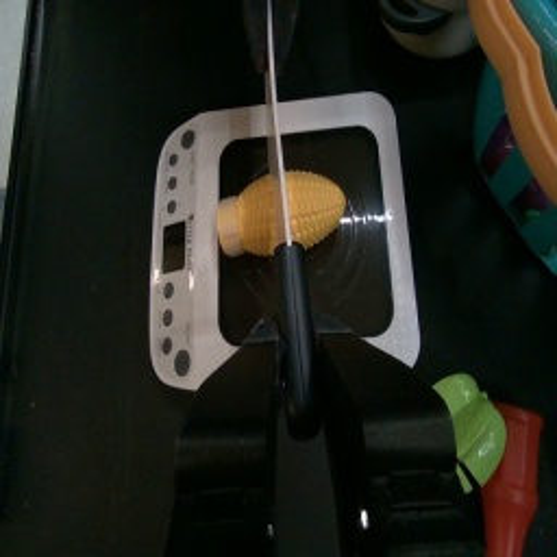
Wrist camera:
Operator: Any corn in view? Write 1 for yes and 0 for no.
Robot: 1
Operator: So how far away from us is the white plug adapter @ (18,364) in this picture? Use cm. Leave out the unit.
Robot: No white plug adapter visible
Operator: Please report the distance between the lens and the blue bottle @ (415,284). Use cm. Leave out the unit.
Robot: Not in frame
